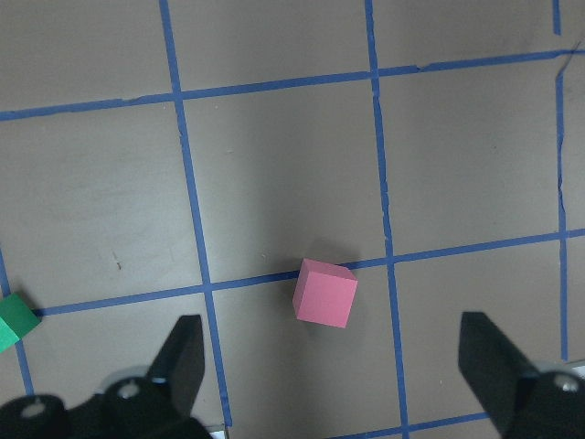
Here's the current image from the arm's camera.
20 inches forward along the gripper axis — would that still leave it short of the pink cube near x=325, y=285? no
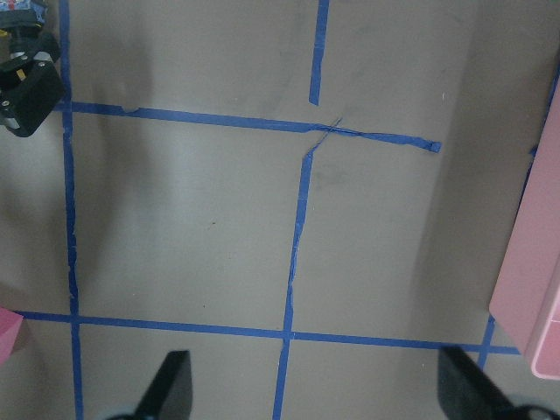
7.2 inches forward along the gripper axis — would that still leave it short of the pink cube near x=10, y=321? yes
